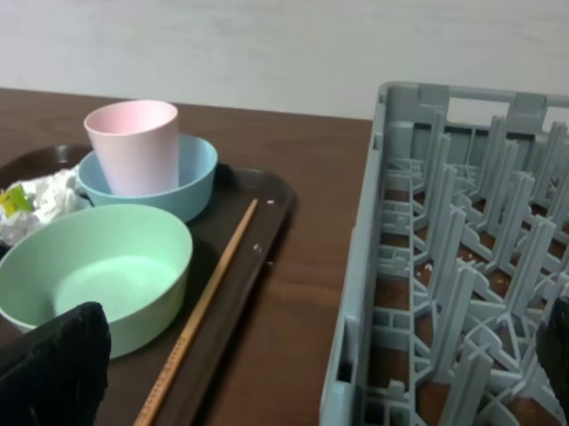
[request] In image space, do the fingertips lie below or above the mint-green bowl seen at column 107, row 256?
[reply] Below.
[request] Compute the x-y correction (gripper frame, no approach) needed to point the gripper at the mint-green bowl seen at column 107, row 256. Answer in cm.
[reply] 16.1 centimeters left and 12.3 centimeters down.
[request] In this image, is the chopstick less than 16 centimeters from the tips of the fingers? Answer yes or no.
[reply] No.
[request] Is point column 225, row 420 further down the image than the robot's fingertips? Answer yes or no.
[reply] Yes.
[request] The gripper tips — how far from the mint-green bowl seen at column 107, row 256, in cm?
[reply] Roughly 29.1 centimeters.
